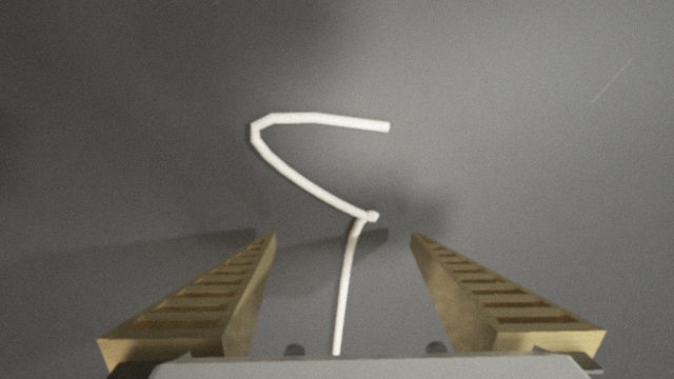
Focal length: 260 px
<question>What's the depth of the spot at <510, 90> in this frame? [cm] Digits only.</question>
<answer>12.7</answer>
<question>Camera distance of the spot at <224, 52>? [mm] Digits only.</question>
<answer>114</answer>
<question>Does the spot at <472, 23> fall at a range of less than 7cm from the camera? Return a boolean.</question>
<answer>false</answer>
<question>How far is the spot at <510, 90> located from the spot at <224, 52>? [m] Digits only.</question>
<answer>0.137</answer>
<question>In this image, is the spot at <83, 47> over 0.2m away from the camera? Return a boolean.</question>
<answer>false</answer>
